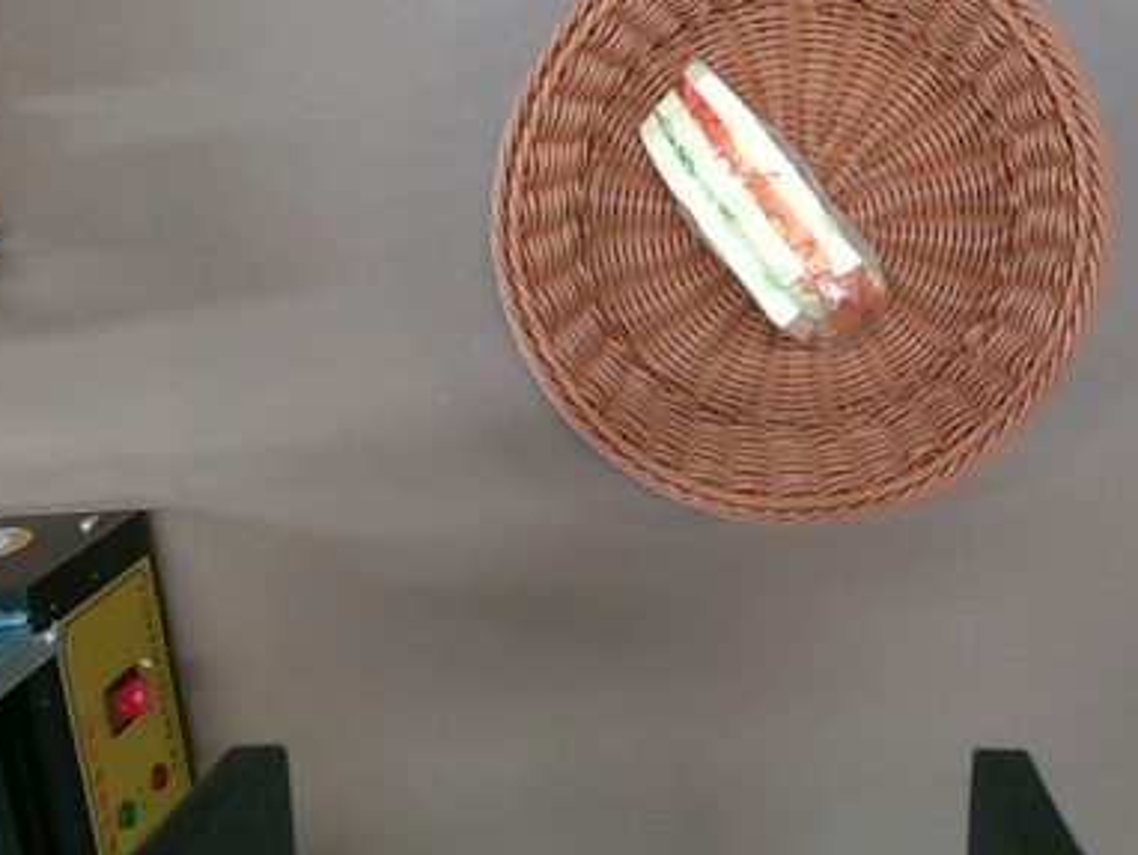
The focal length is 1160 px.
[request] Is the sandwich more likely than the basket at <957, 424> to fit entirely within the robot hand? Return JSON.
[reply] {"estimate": "yes"}
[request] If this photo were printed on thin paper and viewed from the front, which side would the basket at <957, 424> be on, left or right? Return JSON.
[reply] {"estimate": "right"}
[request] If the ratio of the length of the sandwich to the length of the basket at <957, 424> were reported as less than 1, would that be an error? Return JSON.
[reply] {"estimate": "no"}
